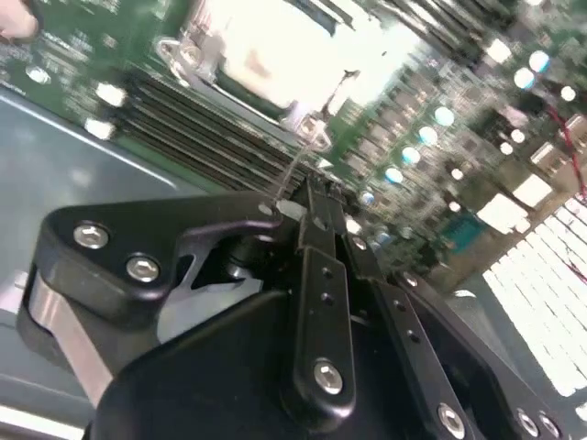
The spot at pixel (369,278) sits 10.3 cm from the camera.
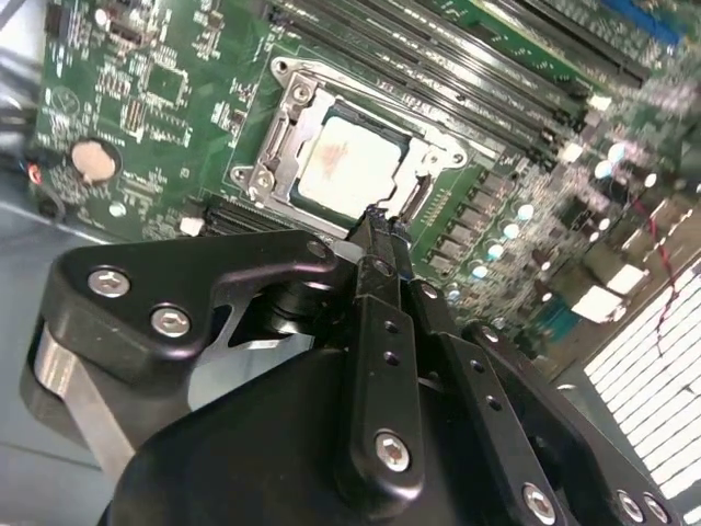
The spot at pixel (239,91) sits 19.8 cm from the camera.
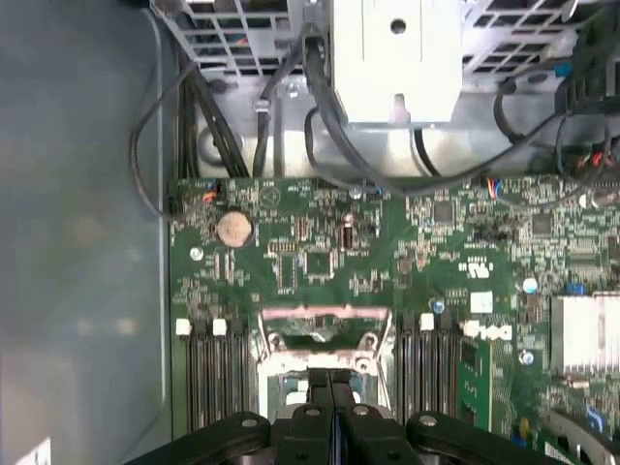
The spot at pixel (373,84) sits 14.4 cm from the camera.
